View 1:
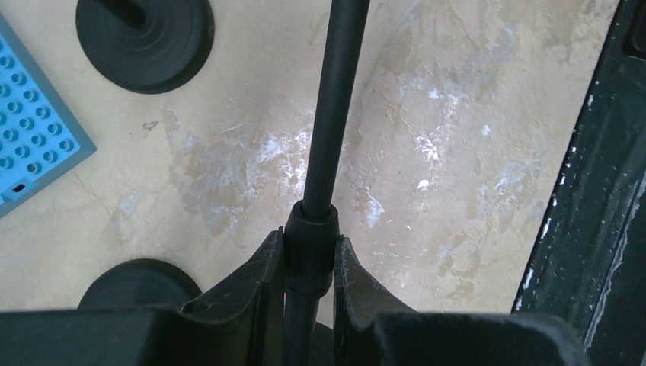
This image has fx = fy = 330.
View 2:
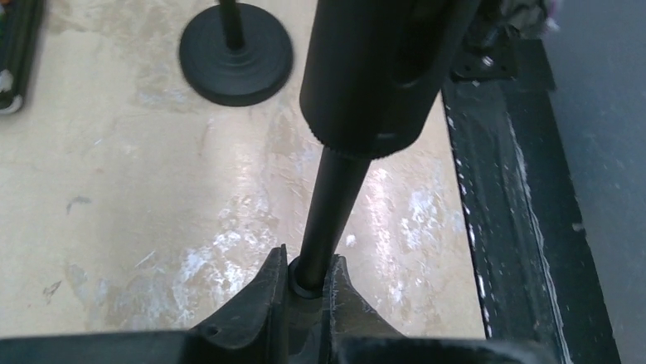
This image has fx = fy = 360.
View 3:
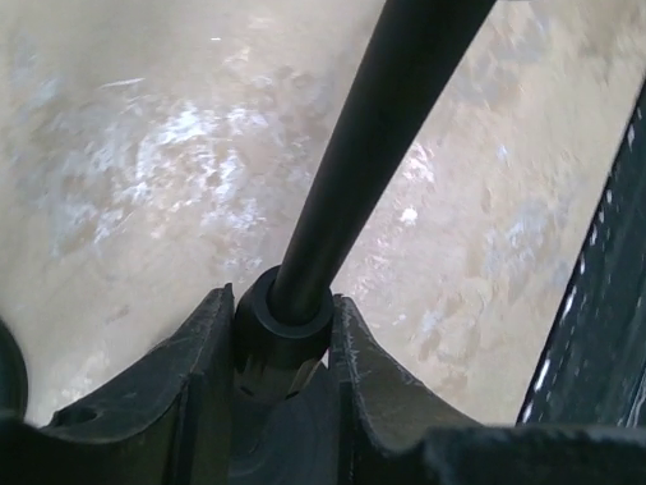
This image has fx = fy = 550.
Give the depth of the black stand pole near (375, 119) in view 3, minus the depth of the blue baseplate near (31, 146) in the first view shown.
-18.3 cm
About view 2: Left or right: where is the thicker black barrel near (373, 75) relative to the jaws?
right
